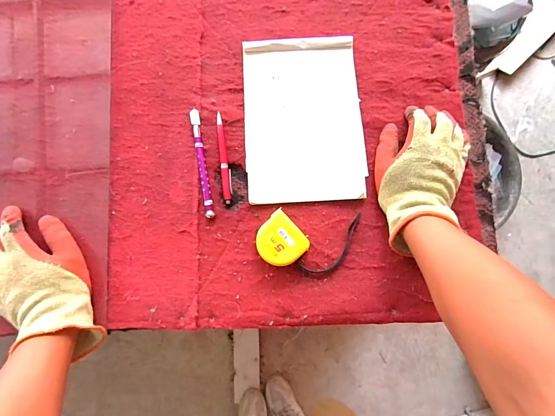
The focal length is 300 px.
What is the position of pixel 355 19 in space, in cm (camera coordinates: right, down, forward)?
(13.1, -31.6, 51.0)

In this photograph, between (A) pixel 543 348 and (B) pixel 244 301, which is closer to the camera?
(A) pixel 543 348

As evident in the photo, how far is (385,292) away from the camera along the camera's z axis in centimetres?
44.6

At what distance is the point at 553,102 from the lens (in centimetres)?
145.7

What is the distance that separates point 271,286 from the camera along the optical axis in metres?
0.445

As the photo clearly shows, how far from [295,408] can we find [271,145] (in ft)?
3.595

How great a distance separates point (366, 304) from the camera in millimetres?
443

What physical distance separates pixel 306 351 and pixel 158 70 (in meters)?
1.146

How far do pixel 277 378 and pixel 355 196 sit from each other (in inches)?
40.96

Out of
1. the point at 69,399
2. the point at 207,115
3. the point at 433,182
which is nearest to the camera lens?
the point at 433,182

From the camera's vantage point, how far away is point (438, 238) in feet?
1.126

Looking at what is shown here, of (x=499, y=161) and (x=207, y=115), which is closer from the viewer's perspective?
(x=207, y=115)

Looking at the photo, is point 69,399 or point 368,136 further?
point 69,399

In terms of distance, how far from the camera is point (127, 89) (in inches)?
19.11

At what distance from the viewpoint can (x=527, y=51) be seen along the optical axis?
1407mm

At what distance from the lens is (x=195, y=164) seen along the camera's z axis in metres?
0.466

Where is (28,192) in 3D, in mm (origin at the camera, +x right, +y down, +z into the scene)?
(-372, -22, 456)

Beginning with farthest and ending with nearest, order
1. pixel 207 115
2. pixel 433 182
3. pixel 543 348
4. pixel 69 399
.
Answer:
pixel 69 399 > pixel 207 115 > pixel 433 182 > pixel 543 348

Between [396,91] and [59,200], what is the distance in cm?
54.7

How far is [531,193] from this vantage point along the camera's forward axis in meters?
1.367

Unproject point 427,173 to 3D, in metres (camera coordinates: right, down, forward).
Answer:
(0.203, -0.046, 0.413)

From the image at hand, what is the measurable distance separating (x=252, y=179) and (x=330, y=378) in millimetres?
1095

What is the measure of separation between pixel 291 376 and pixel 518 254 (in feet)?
3.689
